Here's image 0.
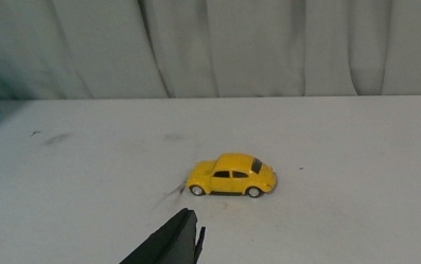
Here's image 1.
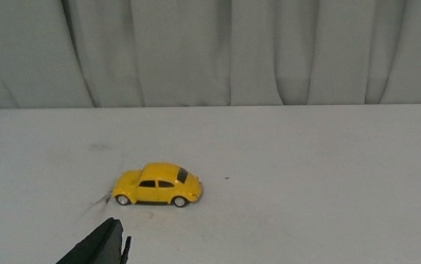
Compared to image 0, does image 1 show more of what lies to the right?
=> yes
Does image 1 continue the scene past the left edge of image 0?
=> no
